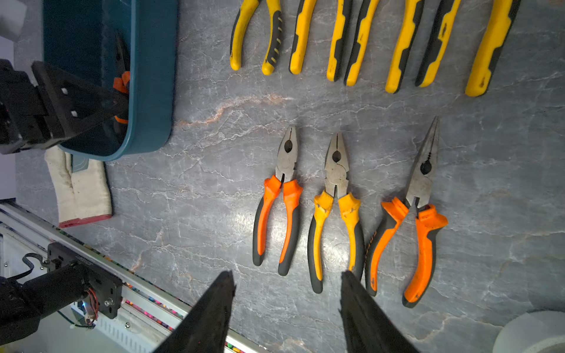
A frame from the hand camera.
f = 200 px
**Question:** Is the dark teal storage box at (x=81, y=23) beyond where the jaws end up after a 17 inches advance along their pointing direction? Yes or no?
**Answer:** No.

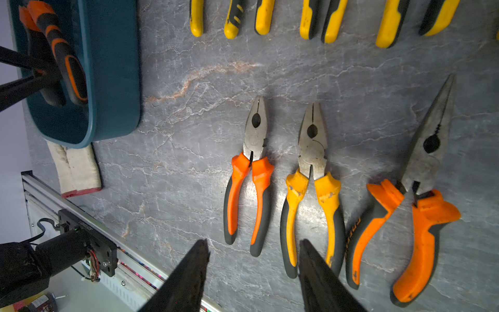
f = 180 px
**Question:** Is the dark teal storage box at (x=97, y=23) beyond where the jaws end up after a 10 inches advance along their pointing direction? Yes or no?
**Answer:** No.

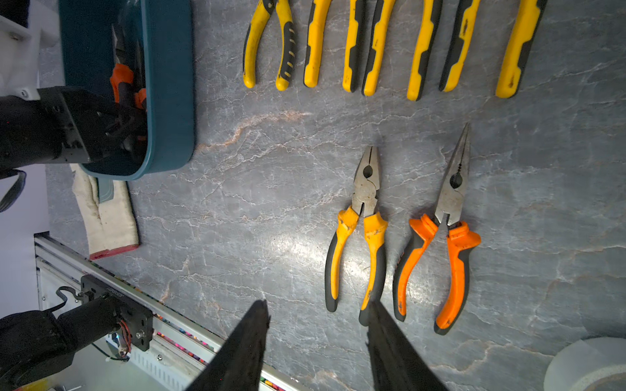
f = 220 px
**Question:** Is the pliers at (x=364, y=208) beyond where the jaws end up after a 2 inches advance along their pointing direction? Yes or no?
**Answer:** Yes.

